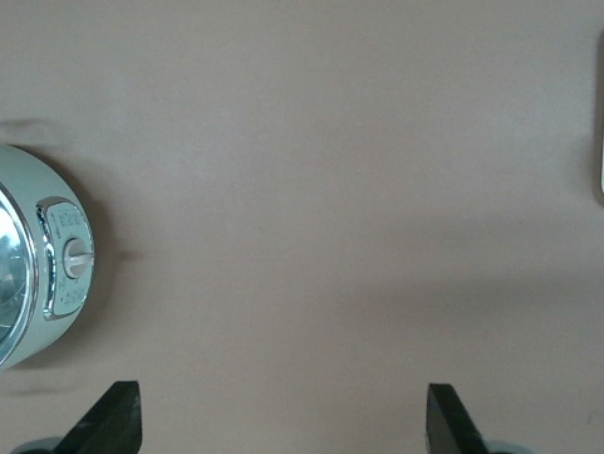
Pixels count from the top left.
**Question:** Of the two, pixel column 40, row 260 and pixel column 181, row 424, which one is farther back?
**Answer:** pixel column 181, row 424

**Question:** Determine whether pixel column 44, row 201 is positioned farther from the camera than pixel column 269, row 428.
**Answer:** Nope

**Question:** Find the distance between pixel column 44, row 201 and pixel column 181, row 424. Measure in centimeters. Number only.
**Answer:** 30.7

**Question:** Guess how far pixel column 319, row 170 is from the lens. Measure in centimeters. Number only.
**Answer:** 56.5

